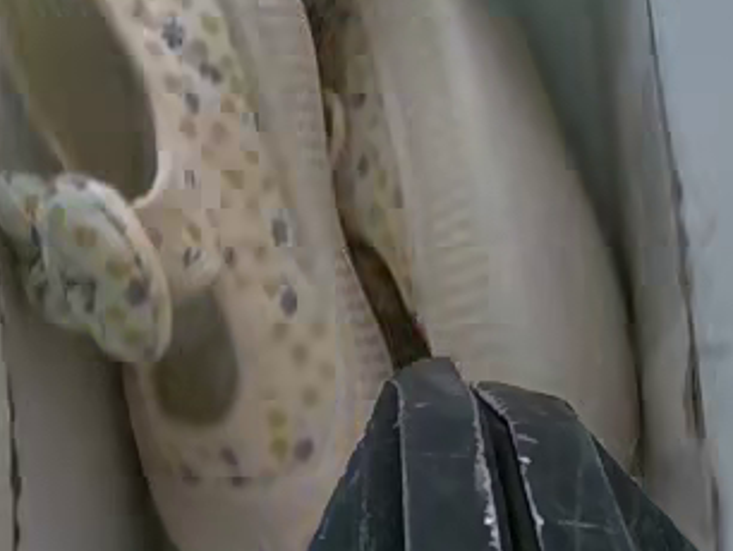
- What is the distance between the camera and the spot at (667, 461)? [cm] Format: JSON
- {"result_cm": 19.1}
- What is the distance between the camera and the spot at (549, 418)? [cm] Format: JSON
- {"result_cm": 7.6}
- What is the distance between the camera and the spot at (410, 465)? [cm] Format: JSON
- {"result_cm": 7.0}
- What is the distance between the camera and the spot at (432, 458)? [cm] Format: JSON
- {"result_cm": 7.1}
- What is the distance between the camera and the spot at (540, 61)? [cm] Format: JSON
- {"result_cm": 25.2}
